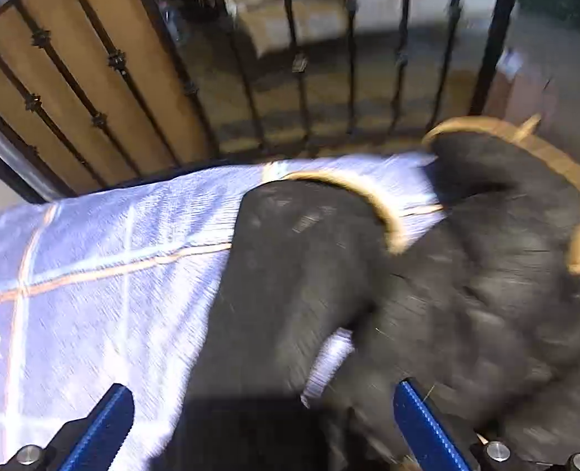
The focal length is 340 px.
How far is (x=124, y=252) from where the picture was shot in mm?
298

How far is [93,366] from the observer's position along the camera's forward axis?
0.25 m

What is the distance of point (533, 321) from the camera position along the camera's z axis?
0.484 ft

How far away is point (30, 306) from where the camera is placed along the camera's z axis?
0.29m

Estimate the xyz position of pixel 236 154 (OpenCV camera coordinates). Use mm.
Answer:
(-136, -215, 879)

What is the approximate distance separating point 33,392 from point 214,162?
68.7 cm

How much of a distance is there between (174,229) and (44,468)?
26.0 cm

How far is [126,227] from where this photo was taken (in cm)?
31.2

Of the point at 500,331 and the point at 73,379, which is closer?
the point at 500,331

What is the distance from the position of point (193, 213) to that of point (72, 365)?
0.18 meters

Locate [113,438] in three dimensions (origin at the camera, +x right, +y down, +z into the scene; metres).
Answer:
(-0.052, 0.058, 0.077)

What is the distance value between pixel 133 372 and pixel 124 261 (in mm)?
105

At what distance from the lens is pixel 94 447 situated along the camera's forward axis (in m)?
0.07

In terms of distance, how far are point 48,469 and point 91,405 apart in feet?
0.76

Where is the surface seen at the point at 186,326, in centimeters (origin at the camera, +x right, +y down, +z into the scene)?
(-8.1, 7.0, 25.3)

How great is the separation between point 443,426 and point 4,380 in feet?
1.33

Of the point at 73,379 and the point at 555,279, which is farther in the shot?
the point at 73,379

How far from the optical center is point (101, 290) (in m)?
0.28

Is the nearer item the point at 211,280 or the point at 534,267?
the point at 534,267

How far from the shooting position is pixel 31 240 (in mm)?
336

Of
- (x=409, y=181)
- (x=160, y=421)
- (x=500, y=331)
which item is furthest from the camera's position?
(x=409, y=181)

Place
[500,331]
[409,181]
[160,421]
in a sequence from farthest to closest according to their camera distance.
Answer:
[409,181] → [160,421] → [500,331]

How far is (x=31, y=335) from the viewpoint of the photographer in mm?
271
